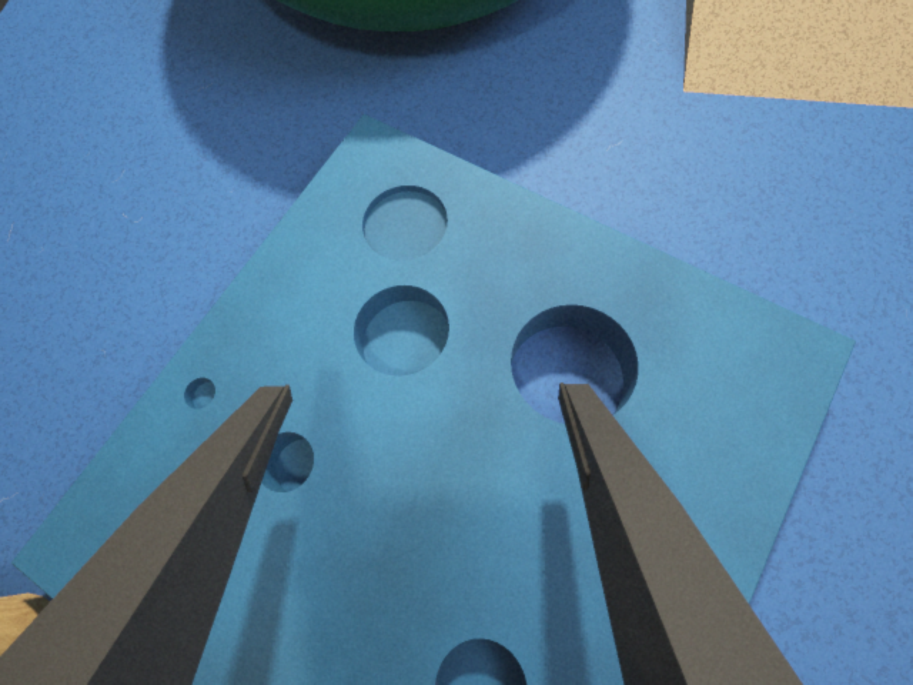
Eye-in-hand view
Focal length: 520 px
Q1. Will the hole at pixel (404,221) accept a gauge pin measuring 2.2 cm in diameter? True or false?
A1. True

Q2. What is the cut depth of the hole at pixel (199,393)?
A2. Around 0.6 cm

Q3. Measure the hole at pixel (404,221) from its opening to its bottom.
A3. Around 0.4 cm

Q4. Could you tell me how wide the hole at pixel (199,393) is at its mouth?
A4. Around 1.2 cm

